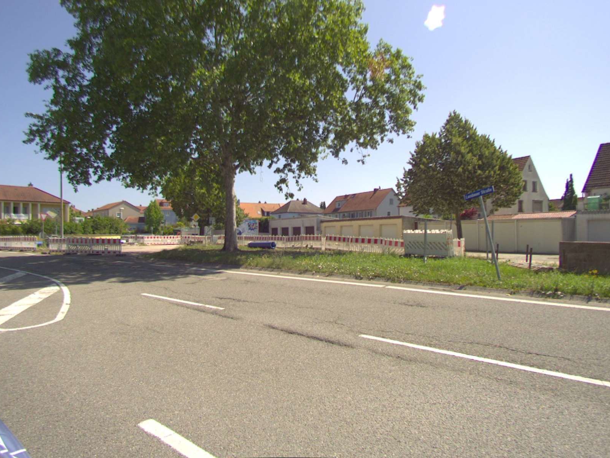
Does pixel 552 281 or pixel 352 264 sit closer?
pixel 552 281

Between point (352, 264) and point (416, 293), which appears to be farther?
point (352, 264)

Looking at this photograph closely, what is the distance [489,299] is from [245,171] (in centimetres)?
2301

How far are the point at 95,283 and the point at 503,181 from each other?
20.9m

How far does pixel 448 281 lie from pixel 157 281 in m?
8.03

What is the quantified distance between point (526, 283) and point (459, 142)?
48.4 feet

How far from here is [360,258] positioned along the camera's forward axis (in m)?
15.2

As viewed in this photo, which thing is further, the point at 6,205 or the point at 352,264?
the point at 6,205

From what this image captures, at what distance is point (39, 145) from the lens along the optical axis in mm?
19405

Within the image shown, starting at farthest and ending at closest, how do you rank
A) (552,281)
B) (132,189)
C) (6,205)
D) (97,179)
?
(6,205) → (132,189) → (97,179) → (552,281)

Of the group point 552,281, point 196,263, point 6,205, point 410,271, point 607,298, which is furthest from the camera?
point 6,205

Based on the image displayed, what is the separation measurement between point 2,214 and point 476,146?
6870cm

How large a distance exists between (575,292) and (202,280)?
8994mm

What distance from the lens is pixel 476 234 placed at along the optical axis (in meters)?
30.5

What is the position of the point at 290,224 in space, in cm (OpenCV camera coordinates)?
(-195, -57, 5154)

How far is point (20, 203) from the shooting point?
6050 cm

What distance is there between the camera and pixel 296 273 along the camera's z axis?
40.5ft

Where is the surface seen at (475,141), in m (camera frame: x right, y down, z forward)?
(9.94, -4.94, 22.54)

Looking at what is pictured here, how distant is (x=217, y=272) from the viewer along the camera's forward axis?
43.0 ft

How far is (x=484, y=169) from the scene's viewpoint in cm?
2182

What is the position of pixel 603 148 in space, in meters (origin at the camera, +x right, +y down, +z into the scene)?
(33.96, -8.87, 44.77)

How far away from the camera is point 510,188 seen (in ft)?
72.4

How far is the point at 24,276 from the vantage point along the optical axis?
12898mm
